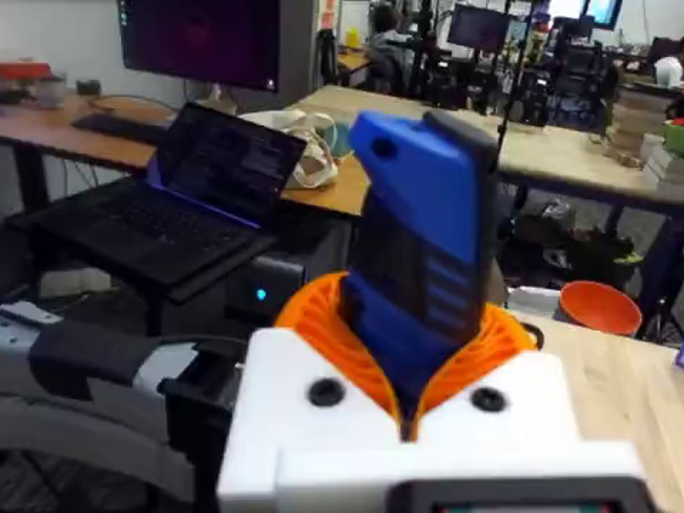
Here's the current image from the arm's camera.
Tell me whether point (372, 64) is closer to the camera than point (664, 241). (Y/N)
N
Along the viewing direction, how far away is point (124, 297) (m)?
2.28 metres
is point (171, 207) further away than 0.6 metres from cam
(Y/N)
Y
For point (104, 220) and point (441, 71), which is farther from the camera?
point (441, 71)
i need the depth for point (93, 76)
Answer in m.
2.31 metres
